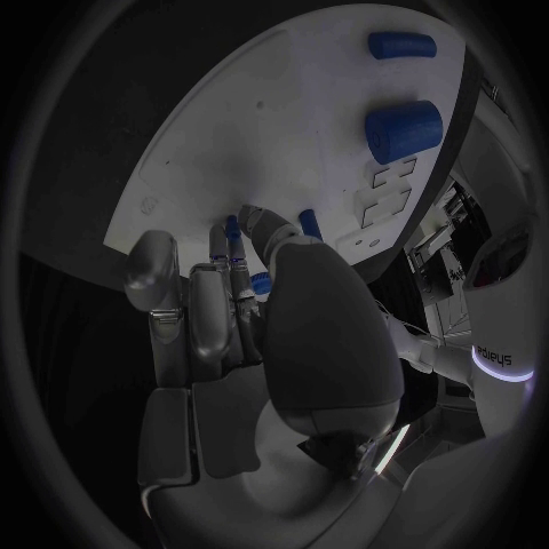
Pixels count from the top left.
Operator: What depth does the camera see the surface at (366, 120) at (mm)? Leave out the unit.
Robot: 82
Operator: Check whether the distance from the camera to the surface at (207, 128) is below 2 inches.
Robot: No
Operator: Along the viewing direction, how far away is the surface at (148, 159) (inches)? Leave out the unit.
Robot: 2.5
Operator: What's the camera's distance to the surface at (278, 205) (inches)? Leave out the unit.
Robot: 5.1
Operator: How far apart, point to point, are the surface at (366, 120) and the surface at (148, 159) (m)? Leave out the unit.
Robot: 0.152
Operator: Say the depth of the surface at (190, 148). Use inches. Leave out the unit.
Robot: 2.8
